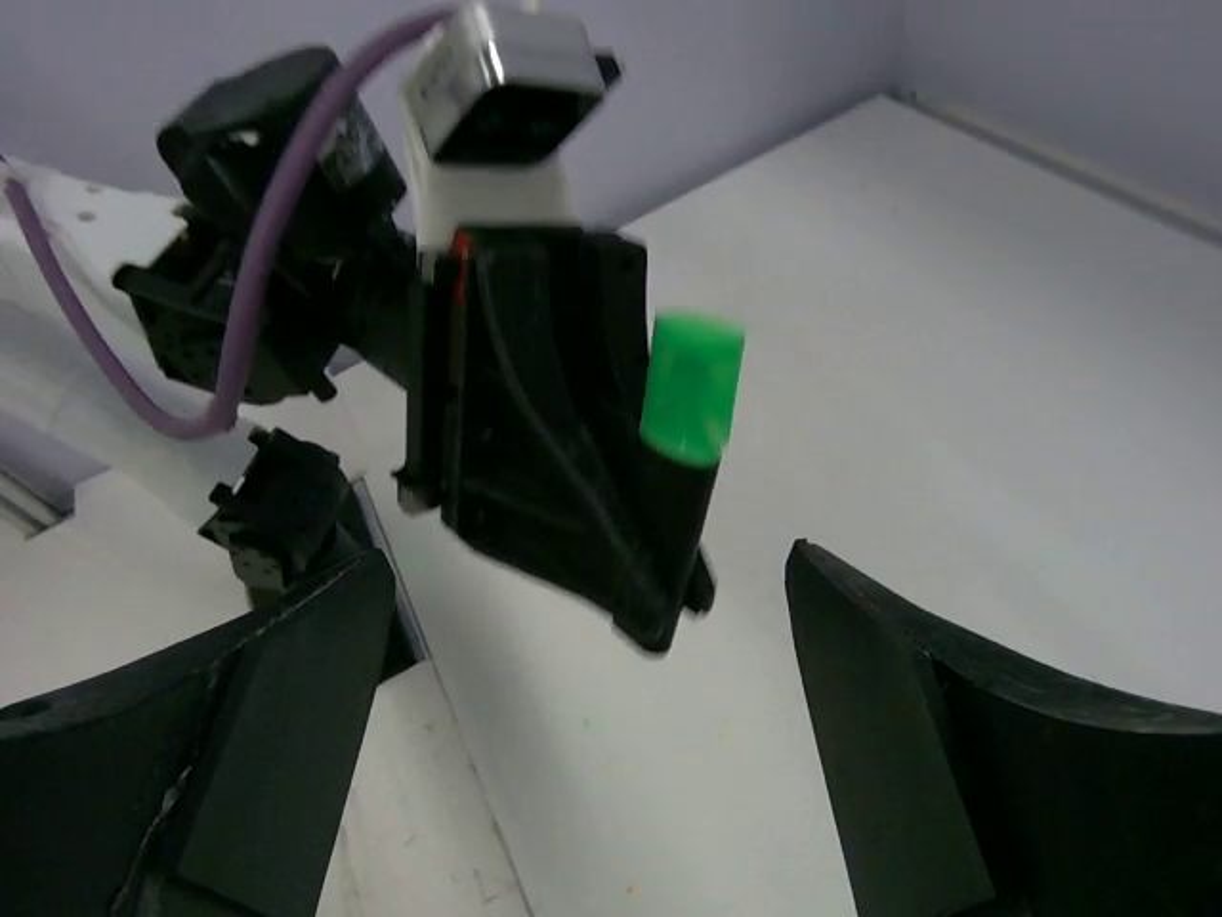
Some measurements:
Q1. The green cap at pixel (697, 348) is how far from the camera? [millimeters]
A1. About 186 millimeters

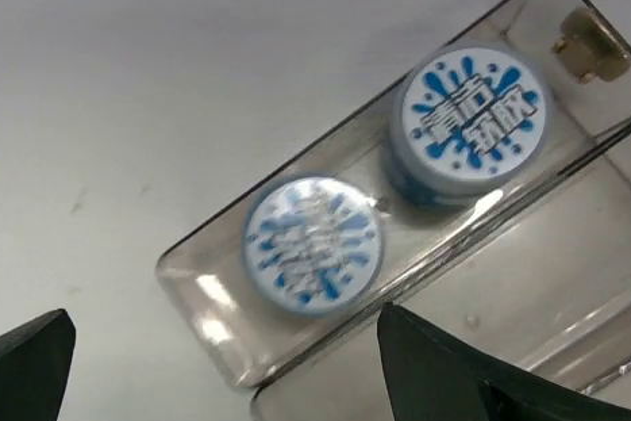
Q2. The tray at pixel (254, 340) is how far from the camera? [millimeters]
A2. About 304 millimeters

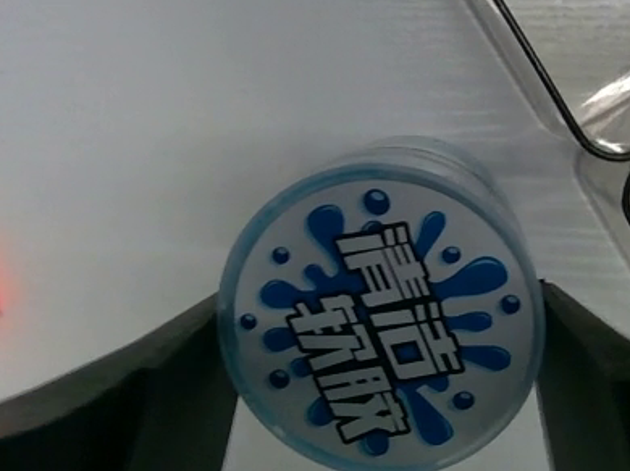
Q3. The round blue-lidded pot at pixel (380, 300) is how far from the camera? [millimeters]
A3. About 118 millimeters

